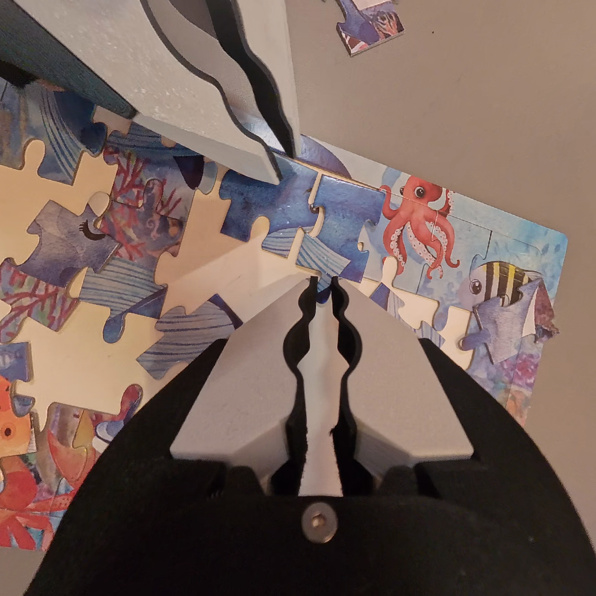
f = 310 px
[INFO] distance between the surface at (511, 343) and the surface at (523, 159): 10.5 cm
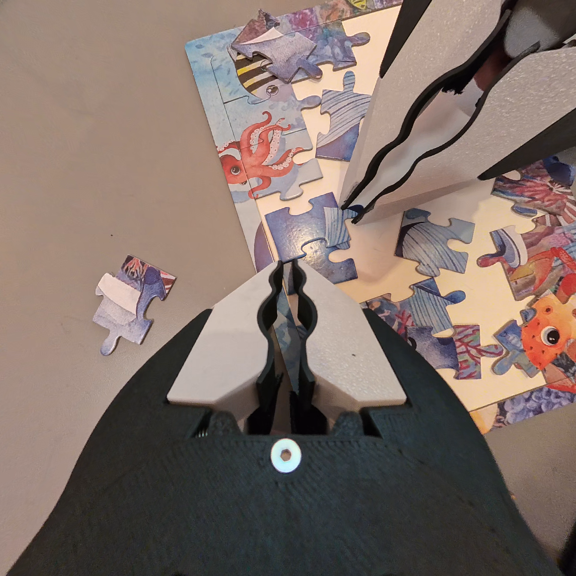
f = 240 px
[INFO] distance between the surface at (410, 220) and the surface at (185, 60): 18.5 cm
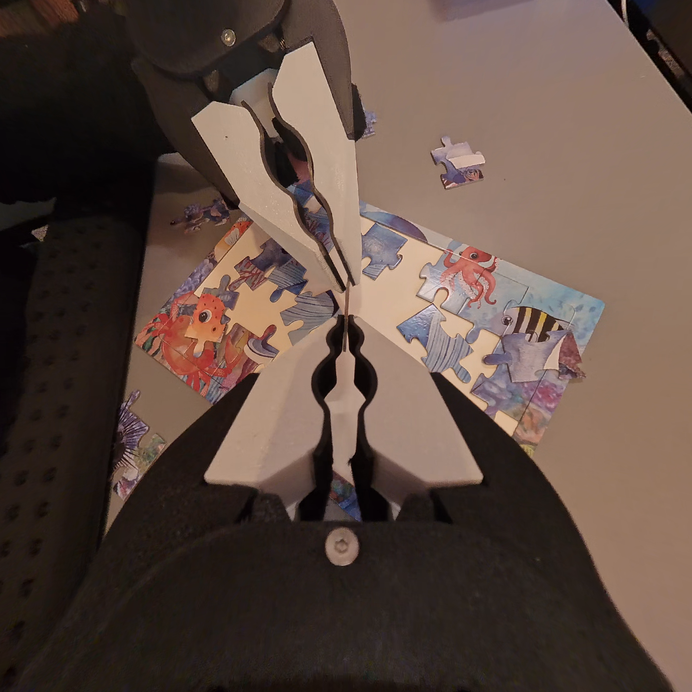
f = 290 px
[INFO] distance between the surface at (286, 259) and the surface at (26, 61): 22.8 cm
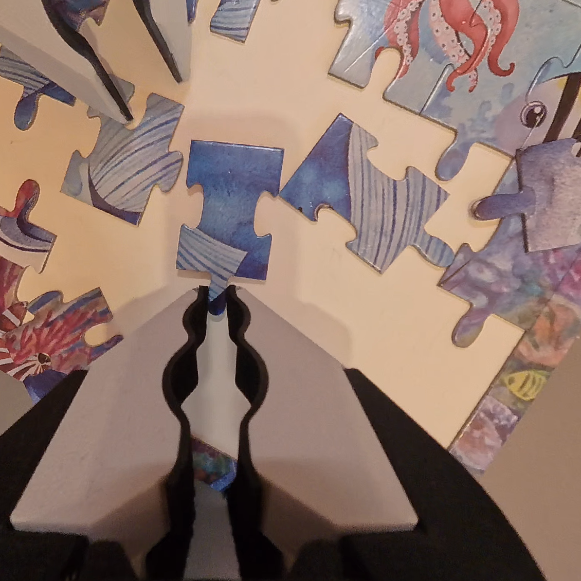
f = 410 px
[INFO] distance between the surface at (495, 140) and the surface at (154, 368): 13.8 cm
